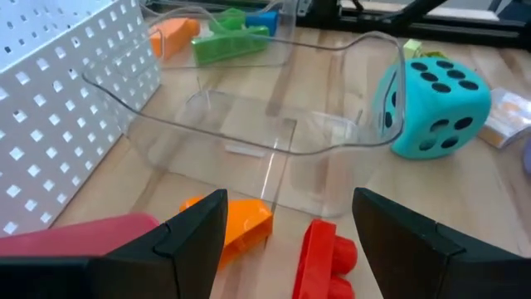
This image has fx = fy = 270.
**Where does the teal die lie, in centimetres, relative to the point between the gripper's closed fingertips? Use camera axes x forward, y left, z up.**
(13.8, -15.6, 7.6)

